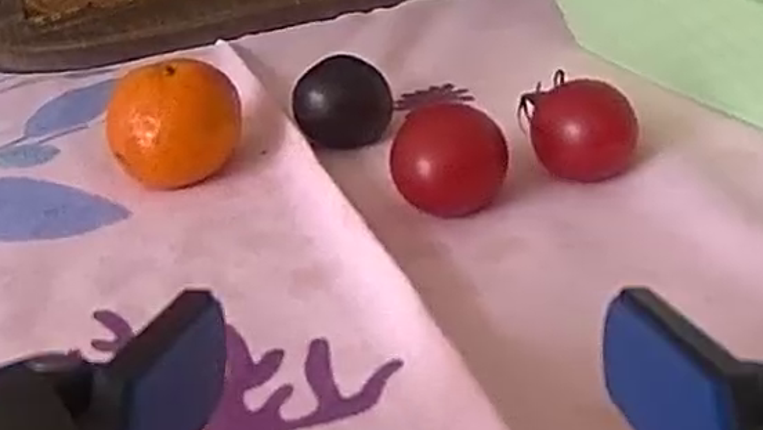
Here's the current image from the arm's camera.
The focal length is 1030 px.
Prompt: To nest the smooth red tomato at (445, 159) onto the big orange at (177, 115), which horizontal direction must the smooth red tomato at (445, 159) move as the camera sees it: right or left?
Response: left

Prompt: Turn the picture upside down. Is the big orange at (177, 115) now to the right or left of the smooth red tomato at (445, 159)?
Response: right

